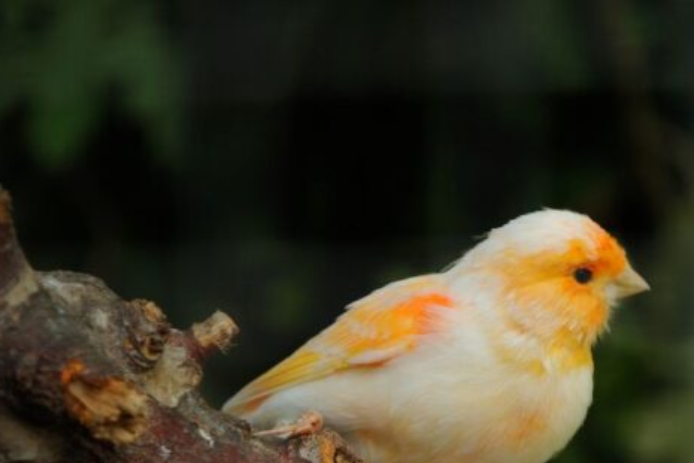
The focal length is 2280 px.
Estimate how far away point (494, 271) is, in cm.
45.1
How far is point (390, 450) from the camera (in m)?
0.43
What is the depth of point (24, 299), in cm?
35.9
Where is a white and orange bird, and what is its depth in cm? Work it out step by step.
Pixel: (461, 371)
Endpoints: (358, 451), (623, 250)
Size in pixels = √((623 − 358)² + (451 − 250)²) = 333 px
Physical size ≈ 6.4 cm
Depth = focal length × physical size / size in pixels = 2280 × 6.4 / 333 = 43.8 cm
